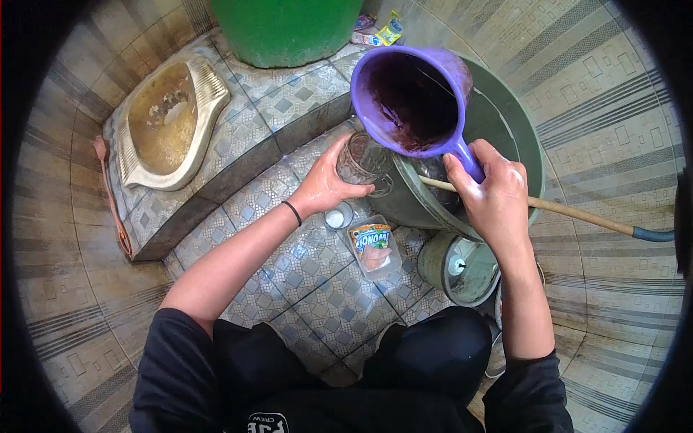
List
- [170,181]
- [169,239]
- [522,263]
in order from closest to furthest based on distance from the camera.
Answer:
1. [522,263]
2. [170,181]
3. [169,239]

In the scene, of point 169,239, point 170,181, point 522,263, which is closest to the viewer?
point 522,263

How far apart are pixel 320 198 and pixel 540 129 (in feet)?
1.780

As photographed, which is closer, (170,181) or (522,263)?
(522,263)

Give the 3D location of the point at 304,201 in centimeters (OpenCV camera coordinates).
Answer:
(-7.0, -3.2, 31.5)

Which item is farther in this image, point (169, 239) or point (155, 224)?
point (169, 239)

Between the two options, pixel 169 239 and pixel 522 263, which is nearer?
pixel 522 263

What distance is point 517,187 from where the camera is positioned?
6.62 inches

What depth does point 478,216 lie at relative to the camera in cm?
20.0

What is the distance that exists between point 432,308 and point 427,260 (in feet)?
0.705

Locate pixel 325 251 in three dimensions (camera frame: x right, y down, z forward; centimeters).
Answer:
(-8.2, 8.6, 66.8)

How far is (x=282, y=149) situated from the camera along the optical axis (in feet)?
1.987

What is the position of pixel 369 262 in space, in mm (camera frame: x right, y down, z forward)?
(49, 117, 654)

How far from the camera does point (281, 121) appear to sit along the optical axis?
48.8 cm

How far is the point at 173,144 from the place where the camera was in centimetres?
47.3

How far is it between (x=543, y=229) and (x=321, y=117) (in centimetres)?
76.9

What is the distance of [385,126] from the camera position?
280 mm

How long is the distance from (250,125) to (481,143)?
51.0 cm

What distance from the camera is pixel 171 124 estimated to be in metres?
0.489

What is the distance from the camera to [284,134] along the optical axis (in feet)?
1.723

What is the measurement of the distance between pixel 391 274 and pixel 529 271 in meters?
0.524

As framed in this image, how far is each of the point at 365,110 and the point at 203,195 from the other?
1.556 ft

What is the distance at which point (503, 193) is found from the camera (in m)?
0.173
